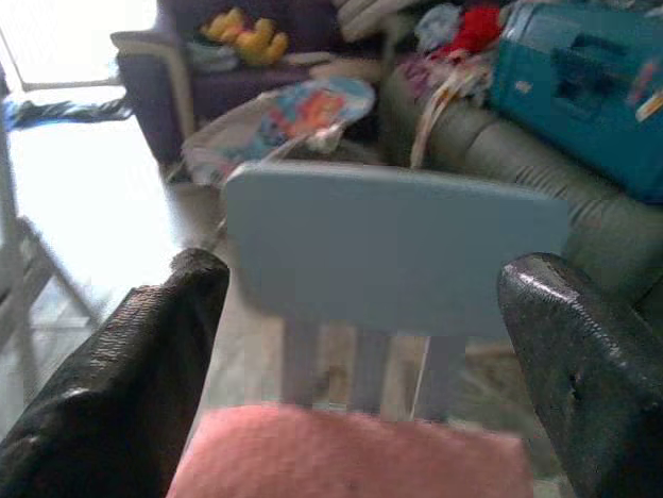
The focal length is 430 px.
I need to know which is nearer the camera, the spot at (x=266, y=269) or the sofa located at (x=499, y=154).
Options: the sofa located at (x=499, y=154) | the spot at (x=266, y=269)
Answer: the spot at (x=266, y=269)
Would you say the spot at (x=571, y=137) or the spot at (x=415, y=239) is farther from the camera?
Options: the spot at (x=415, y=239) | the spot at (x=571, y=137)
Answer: the spot at (x=571, y=137)
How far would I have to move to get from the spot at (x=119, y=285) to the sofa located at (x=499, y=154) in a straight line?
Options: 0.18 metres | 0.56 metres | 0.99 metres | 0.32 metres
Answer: 0.99 metres
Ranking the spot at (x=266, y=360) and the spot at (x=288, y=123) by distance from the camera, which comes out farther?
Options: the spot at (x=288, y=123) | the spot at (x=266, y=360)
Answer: the spot at (x=288, y=123)
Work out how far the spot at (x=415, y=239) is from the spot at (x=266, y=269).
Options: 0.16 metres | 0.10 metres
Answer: 0.16 metres
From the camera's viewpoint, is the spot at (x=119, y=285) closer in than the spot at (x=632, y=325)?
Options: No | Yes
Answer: No
